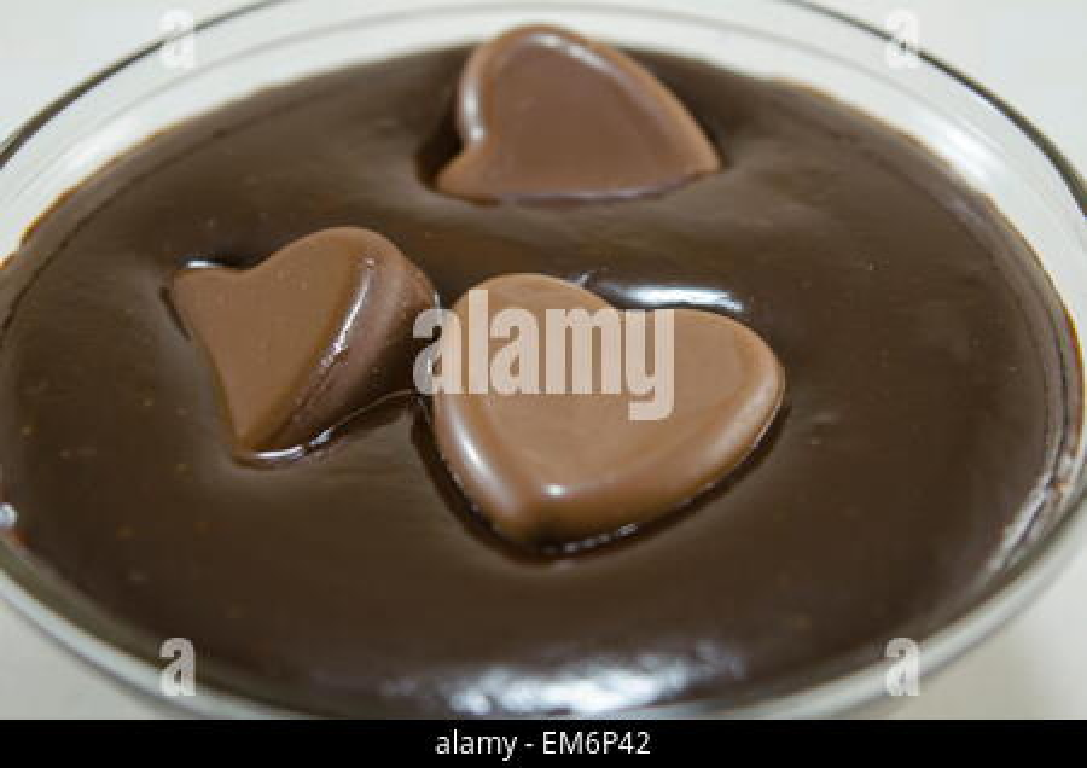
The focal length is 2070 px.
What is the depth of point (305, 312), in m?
0.179
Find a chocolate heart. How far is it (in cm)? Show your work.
Position in the image: (597, 428)
Edges: (438, 438), (781, 399)
Size in the image = √((781 - 438)² + (438 - 399)²) = 345 px
Physical size ≈ 2.8 cm
Distance from the camera = focal length × physical size / size in the image = 2070 × 2.8 / 345 = 16.8 cm
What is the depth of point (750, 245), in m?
0.192
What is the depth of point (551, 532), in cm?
16.5
